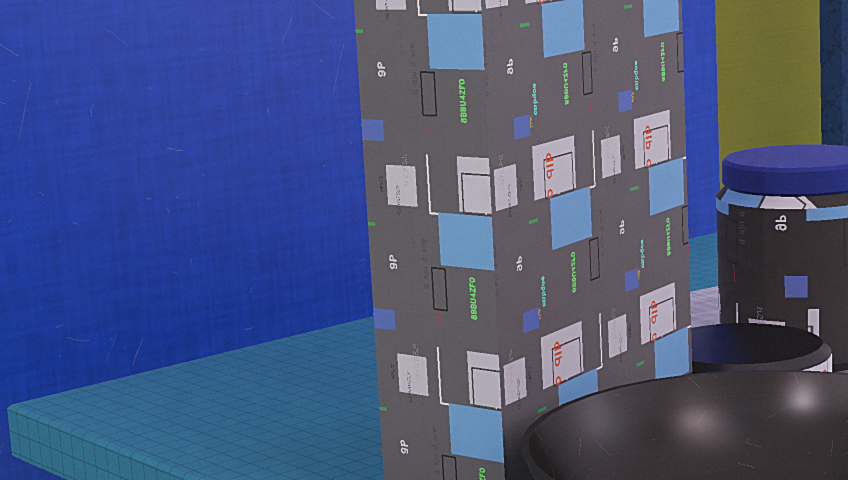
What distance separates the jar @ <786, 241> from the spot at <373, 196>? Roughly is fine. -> 275 millimeters
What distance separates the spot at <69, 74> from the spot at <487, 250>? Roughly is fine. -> 392 millimeters
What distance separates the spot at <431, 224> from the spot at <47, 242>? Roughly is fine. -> 366 millimeters
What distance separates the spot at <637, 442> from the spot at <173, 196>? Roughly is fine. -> 410 millimeters
